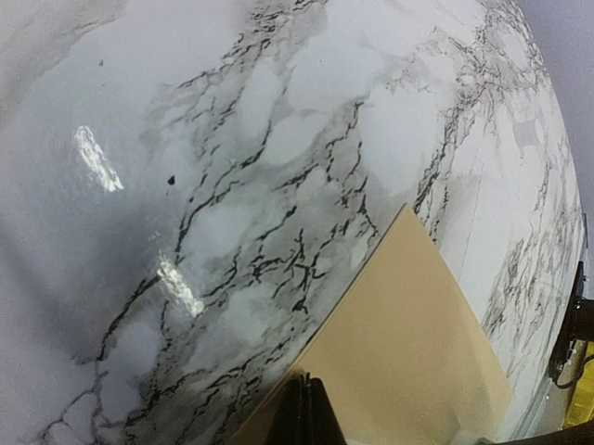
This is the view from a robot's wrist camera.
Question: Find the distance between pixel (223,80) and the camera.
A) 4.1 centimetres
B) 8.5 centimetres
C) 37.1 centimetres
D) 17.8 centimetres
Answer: B) 8.5 centimetres

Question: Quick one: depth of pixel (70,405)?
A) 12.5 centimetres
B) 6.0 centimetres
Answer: B) 6.0 centimetres

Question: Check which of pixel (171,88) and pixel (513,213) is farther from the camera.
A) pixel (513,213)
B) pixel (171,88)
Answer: A) pixel (513,213)

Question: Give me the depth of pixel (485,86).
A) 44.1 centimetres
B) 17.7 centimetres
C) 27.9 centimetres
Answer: B) 17.7 centimetres

